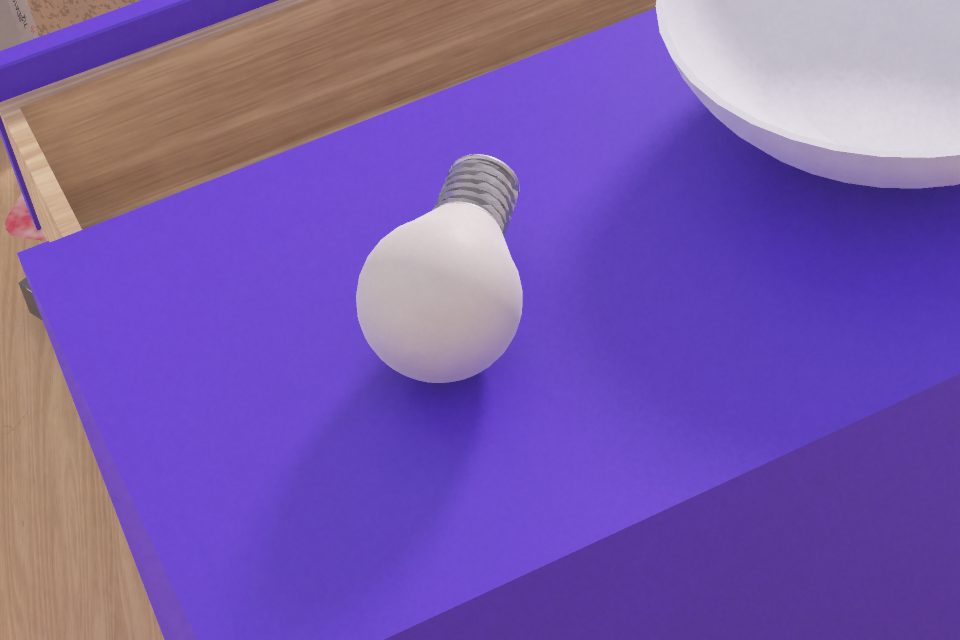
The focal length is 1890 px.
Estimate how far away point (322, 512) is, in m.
0.587
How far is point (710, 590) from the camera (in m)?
0.615
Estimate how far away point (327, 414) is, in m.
0.615
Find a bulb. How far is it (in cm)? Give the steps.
Position in the image: (446, 279)
Edge pixels: (361, 271), (515, 266)
Apparent span = sqrt((515 - 361)**2 + (271 - 266)**2) = 154 px
True span ~ 4.9 cm
Distance = focal length * true span / apparent span = 1890 * 4.9 / 154 = 60.1 cm
